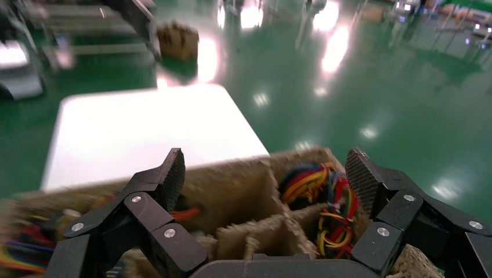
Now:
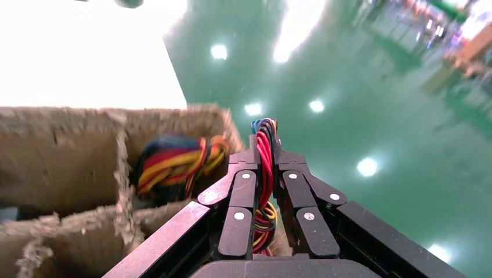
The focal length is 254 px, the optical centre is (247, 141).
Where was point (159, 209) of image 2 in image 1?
[305, 210]
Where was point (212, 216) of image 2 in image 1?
on the gripper
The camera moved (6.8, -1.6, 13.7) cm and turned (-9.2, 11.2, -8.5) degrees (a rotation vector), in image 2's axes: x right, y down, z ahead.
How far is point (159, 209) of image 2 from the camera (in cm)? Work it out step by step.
In image 1: (305, 210)
Lens distortion: small
With the camera's turn undone = (305, 210) rotated by (9.2, -11.2, 8.5) degrees = (246, 170)
Parallax in x = 246 − 159 = 87 px
Pixels from centre = 246 − 247 = -1 px
Depth = (focal length × move right − pixels from centre × move ahead) ÷ parallax = (254 × 6.8 − (-1) × 13.7) ÷ 87 = (1727.2 − (-13.7)) ÷ 87 = 1740.9 ÷ 87 = 20.0 cm
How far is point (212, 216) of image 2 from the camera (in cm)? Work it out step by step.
In image 1: it moves with the camera, so can't triangulate
Depth ≈ 9.7 cm
